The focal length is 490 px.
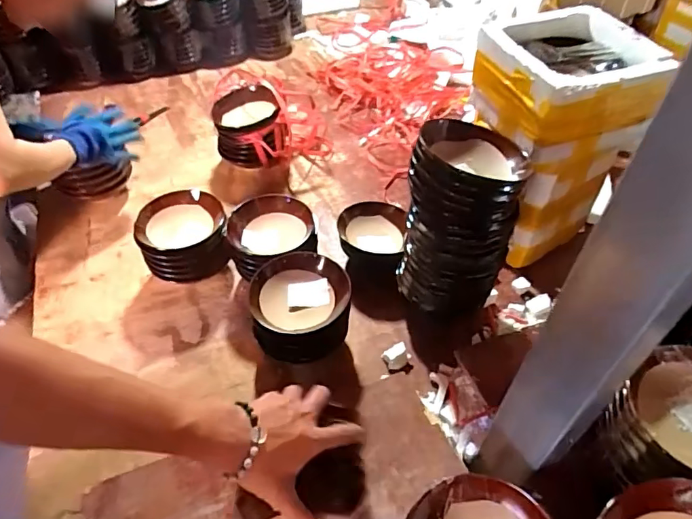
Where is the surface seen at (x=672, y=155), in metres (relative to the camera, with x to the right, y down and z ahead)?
(0.208, -0.066, 0.313)

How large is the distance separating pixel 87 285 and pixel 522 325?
0.852 meters

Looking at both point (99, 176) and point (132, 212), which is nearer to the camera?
point (99, 176)

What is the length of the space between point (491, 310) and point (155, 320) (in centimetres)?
63.3

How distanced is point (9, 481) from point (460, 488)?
61.43 inches

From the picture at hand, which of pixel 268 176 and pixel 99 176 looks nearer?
pixel 99 176

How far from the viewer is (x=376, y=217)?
3.343 feet

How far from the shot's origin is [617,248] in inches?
15.11

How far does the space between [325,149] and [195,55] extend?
683 millimetres

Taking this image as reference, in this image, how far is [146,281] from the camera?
3.218 feet

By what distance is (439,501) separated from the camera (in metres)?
0.542

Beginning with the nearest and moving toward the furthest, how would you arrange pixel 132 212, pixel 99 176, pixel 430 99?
pixel 99 176 < pixel 132 212 < pixel 430 99

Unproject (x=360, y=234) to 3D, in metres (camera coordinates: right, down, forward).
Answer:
(0.030, -0.050, 0.997)

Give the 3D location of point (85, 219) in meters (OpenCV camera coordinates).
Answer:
(-0.598, -0.091, 1.128)

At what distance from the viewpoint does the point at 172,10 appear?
1429 millimetres

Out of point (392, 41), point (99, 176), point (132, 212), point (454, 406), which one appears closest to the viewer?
point (454, 406)

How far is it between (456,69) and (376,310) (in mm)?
851

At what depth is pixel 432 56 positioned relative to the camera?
57.21 inches

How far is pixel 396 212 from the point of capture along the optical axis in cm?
101.0

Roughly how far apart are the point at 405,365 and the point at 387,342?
0.198ft

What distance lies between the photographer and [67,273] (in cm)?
102.4

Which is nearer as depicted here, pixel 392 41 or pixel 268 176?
pixel 268 176

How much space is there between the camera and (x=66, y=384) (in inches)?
16.06
